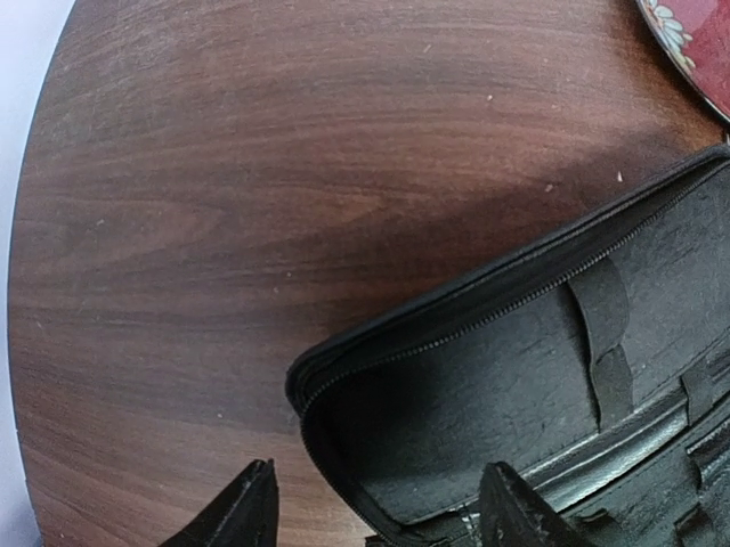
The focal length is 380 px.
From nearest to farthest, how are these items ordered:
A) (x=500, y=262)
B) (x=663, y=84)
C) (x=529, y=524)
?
(x=529, y=524), (x=500, y=262), (x=663, y=84)

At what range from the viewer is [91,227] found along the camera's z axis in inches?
6.79

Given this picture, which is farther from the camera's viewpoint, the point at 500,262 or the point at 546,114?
the point at 546,114

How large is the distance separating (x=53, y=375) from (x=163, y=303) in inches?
4.04

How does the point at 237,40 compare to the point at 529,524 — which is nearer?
the point at 529,524

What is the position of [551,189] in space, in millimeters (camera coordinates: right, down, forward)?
(77, -42, 153)

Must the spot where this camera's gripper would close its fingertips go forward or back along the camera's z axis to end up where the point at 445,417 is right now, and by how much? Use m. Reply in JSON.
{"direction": "forward", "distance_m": 0.034}

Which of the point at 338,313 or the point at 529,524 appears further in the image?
the point at 338,313

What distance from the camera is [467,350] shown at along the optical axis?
4.83 inches

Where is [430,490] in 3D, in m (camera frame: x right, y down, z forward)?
(0.022, 0.081, 0.135)

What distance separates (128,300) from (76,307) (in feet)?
0.139

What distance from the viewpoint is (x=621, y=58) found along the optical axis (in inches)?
6.03

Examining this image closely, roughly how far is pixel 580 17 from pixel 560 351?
0.181 meters

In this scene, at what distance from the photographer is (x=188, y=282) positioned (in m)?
0.164

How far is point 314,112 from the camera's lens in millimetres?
164

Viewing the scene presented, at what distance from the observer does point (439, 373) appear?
0.123m

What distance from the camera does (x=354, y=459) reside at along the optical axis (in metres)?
0.126

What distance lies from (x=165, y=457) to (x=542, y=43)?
28.5cm

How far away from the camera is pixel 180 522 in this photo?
0.159 metres

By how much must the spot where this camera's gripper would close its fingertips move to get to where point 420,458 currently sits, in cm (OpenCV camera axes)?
(1.6, 1.1, 3.7)

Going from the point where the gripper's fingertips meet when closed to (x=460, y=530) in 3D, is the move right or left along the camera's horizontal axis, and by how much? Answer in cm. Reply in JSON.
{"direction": "right", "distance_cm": 3.5}

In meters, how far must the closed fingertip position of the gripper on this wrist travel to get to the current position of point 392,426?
0.032

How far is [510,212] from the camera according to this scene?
0.154 metres

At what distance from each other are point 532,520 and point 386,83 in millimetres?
174

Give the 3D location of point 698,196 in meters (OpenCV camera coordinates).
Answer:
(0.134, -0.036, 0.117)

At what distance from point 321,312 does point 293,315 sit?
0.039ft

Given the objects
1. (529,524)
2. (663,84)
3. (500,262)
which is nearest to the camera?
(529,524)
